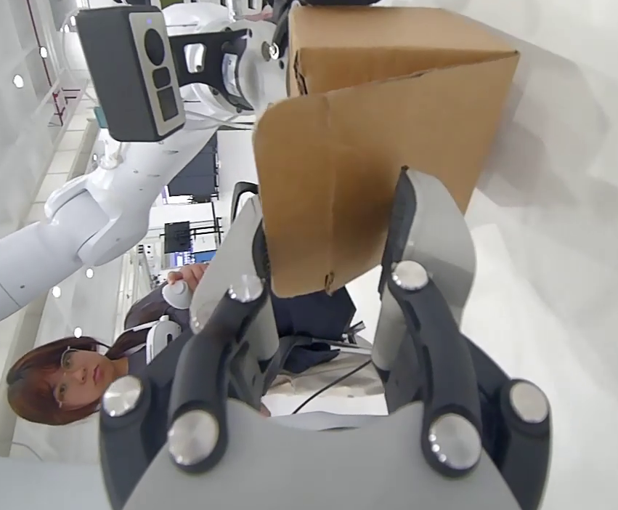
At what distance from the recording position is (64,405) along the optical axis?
84.8 centimetres

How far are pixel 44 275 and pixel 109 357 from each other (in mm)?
577

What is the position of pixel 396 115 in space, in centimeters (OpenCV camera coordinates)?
(2.7, -4.4, 10.3)

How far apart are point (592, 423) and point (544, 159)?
113 millimetres

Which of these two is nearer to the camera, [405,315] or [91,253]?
[405,315]

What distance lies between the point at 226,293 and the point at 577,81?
143mm

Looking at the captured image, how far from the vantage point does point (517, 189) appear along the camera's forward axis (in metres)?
0.150

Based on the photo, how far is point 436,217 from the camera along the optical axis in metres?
0.093

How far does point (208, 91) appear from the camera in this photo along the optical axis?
25.9 centimetres

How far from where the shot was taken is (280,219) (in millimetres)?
110

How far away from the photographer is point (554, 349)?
0.496 feet

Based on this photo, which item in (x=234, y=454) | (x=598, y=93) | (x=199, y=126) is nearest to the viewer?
(x=234, y=454)

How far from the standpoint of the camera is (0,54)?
4729 mm

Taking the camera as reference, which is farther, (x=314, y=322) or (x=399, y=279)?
(x=314, y=322)

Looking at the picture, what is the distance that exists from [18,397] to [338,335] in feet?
2.312

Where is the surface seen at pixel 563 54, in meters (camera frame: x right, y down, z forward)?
(0.098, -0.076, 0.112)

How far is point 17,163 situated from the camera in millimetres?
5304

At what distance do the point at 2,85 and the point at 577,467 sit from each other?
7118mm

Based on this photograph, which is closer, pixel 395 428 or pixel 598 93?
pixel 395 428

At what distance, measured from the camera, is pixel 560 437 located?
15.7cm

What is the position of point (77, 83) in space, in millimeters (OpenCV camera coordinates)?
(-4346, -3159, 6176)

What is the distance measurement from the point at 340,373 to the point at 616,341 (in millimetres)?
912

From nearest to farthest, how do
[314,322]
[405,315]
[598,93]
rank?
[405,315]
[598,93]
[314,322]
